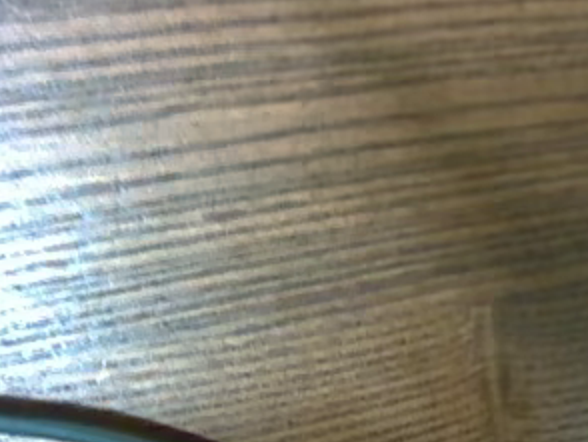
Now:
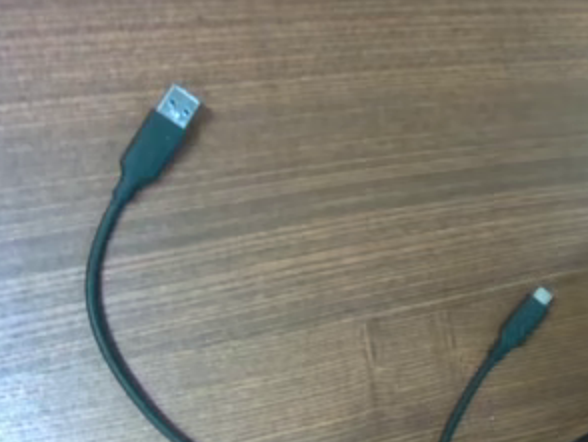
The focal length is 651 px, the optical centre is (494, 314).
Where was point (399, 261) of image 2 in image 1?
out of view
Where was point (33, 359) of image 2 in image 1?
out of view
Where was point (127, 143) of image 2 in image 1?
out of view
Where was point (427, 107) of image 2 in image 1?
out of view
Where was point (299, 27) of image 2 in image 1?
out of view
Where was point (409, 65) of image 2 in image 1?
out of view
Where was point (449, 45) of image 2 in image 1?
out of view
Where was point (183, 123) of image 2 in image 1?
out of view
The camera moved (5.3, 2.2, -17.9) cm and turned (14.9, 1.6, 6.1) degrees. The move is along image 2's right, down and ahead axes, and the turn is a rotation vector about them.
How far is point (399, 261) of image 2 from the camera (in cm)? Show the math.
In image 1: out of view, so can't triangulate
Estimated depth ≈ 28.9 cm
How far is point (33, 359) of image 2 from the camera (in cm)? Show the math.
In image 1: out of view, so can't triangulate
Estimated depth ≈ 23.8 cm
